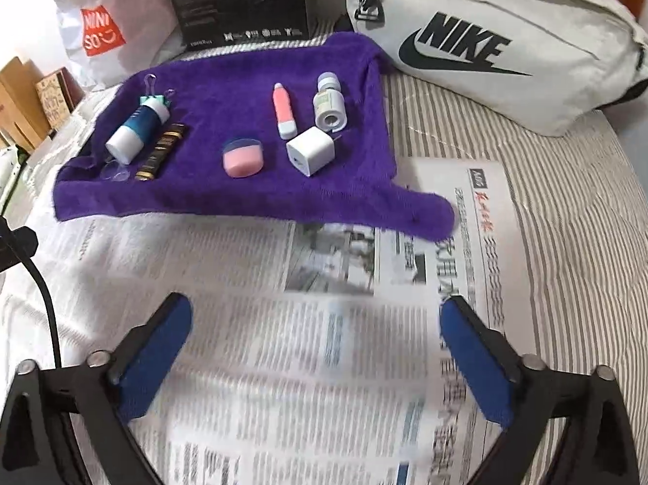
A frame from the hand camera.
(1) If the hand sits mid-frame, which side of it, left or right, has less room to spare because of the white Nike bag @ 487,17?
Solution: right
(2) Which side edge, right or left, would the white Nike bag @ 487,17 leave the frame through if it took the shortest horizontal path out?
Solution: right
